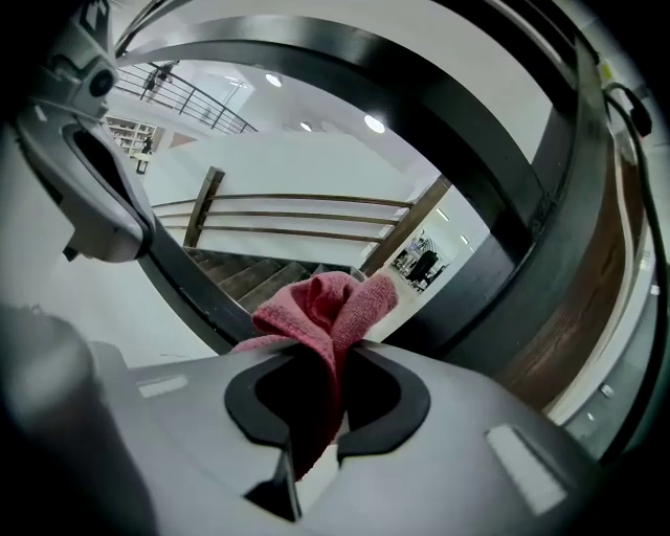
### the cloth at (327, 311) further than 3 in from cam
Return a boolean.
true

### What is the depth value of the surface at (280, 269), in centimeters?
It's about 141 cm away.

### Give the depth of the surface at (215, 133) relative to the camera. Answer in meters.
Around 3.39 m.

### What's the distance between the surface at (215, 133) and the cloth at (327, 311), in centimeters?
Estimated: 637 cm.

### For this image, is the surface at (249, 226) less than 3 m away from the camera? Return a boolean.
true

